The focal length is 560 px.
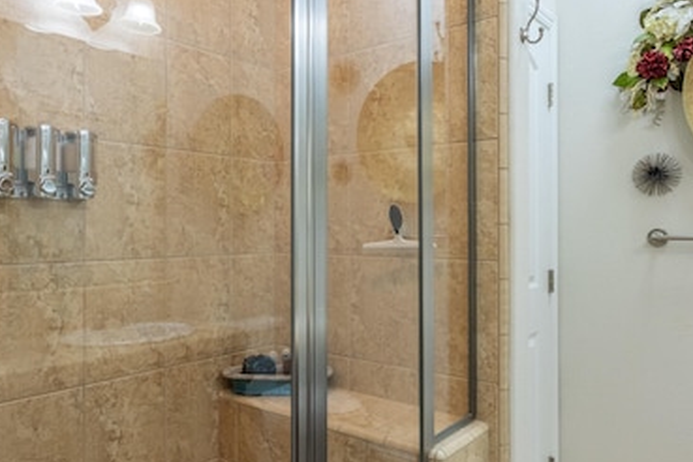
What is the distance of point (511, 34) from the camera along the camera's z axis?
1.50 meters

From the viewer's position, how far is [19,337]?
1.37m

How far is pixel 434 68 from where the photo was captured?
4.81 feet

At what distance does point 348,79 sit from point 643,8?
4.20 feet

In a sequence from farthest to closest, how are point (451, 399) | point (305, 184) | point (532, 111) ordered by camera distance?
point (532, 111) > point (451, 399) > point (305, 184)

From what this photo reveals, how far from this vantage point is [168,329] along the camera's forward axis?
62.7 inches

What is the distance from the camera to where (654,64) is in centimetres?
192

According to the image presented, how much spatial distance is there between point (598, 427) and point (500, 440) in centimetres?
81

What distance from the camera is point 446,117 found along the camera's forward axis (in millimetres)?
1508

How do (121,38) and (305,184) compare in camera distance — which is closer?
(305,184)

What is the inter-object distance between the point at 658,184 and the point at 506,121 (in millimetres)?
811

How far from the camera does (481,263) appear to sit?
1551mm

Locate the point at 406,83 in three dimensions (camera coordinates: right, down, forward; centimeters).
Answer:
(15, -38, 144)

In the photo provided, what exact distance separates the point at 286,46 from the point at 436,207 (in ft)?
1.83

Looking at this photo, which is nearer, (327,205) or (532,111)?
(327,205)

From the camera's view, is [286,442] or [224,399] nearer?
[286,442]

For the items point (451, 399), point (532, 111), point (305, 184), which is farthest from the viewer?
point (532, 111)

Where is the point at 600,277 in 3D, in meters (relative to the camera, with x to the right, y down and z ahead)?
(0.95, 0.17, 2.10)

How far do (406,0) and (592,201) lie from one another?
1126 mm

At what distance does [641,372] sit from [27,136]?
2.10 meters

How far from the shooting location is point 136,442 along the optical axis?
5.09ft

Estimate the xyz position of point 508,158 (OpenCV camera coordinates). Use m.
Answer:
(0.43, -0.19, 1.51)

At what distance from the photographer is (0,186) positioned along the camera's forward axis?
1332 millimetres
